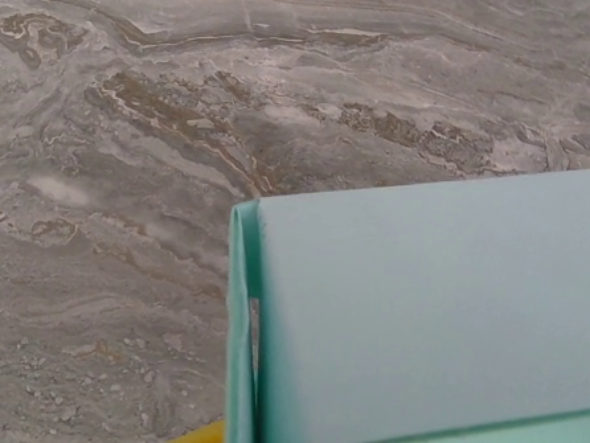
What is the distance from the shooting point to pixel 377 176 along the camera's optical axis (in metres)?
0.349

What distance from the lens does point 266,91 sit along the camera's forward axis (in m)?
0.359

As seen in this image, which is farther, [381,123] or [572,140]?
[572,140]

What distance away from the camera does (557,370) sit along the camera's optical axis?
0.062 metres

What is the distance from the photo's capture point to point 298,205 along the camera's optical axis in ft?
0.264

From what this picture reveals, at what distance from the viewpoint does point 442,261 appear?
0.240ft

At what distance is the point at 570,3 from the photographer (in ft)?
1.839

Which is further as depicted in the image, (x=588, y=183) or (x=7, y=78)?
(x=7, y=78)

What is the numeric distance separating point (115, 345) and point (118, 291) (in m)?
0.028

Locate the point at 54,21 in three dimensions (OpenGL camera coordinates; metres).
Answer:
(-0.157, 0.131, -0.336)

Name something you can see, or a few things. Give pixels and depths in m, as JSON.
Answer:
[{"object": "paper box", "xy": [463, 308], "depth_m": 0.068}]

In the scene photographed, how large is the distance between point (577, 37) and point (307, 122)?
0.332 metres

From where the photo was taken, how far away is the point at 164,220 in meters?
0.283

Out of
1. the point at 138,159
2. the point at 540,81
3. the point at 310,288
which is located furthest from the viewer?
the point at 540,81

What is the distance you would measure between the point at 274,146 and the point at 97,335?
162 mm

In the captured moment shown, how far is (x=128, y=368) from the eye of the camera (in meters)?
0.234

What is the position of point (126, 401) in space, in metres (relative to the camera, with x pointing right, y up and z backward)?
(-0.077, -0.082, -0.226)

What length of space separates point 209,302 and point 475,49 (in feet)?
1.110
